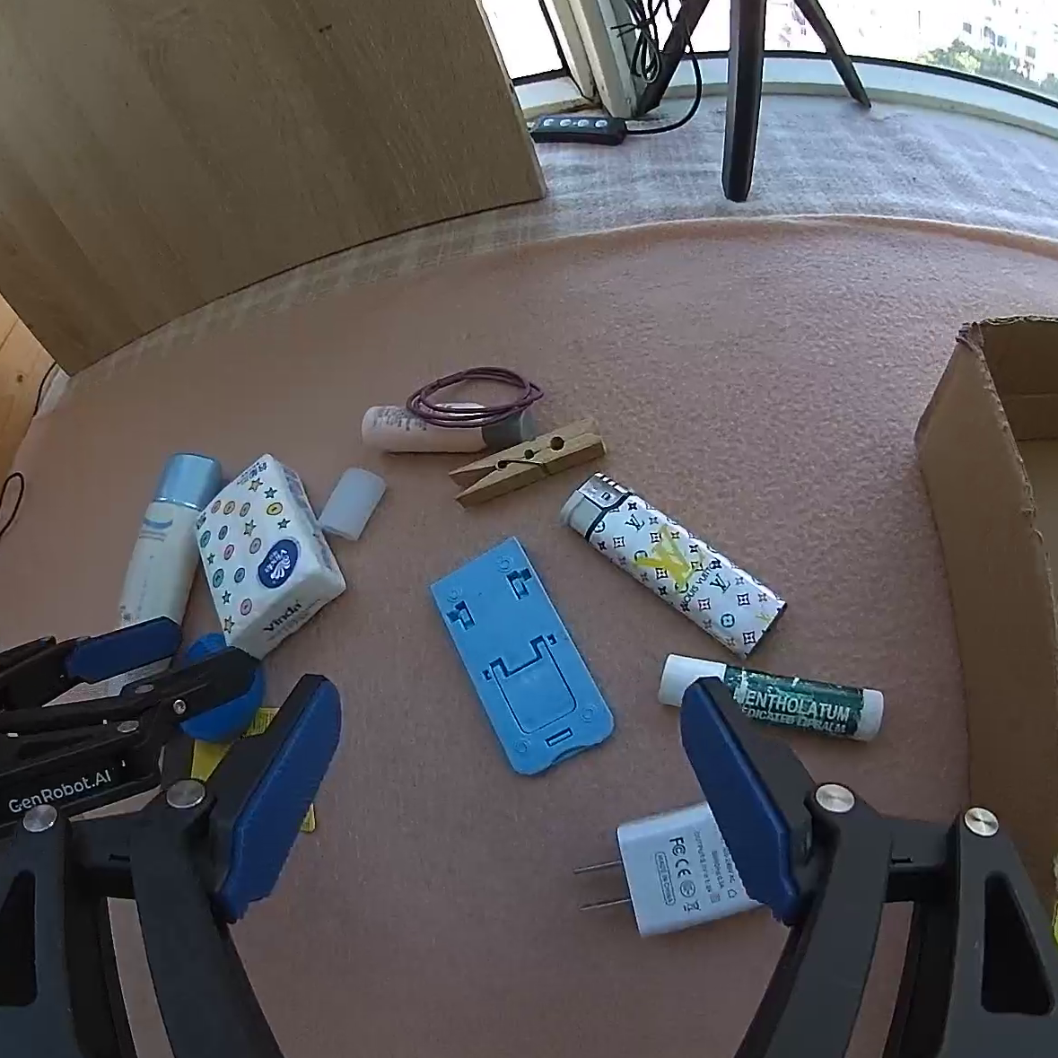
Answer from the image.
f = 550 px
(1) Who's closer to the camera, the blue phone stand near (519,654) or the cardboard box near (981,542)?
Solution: The cardboard box
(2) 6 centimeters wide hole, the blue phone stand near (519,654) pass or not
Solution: Yes
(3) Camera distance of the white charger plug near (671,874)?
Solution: 12.5 centimeters
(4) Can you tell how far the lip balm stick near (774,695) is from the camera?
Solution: 14.2 centimeters
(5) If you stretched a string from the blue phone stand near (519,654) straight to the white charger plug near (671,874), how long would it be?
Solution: 8.7 centimeters
